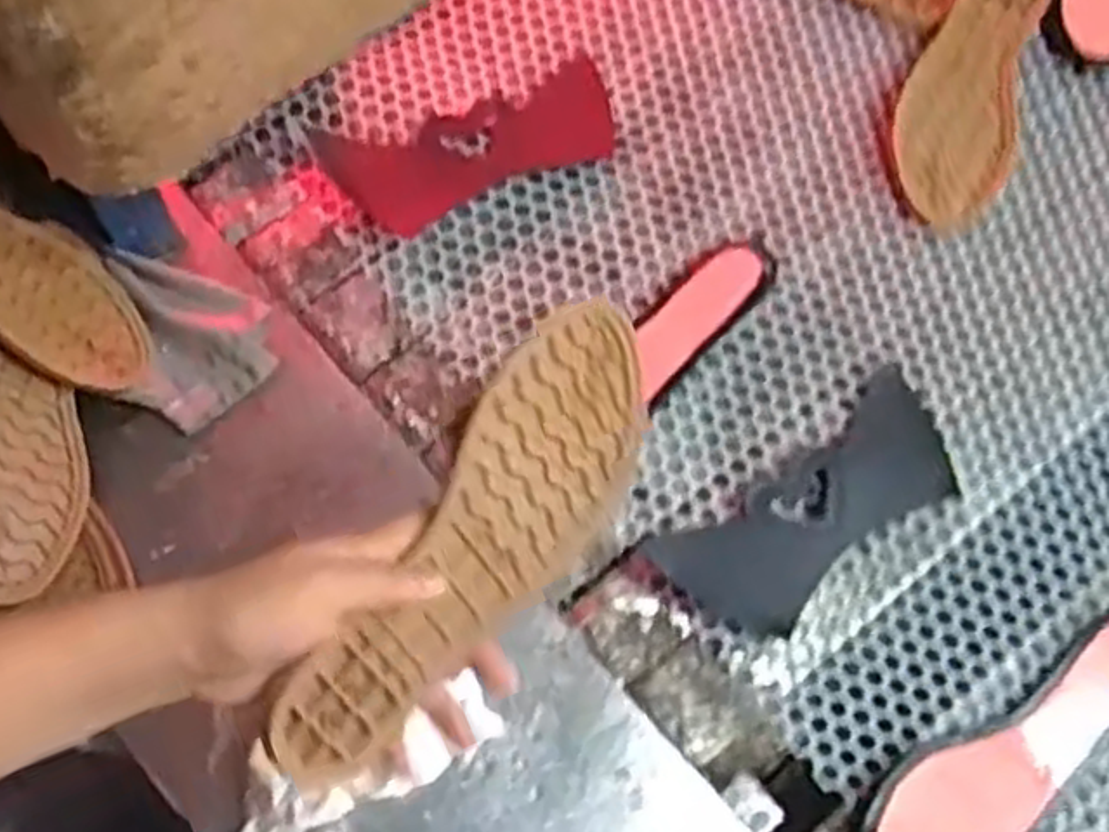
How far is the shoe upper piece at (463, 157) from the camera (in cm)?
79.3
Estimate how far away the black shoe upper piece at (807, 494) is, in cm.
72.4
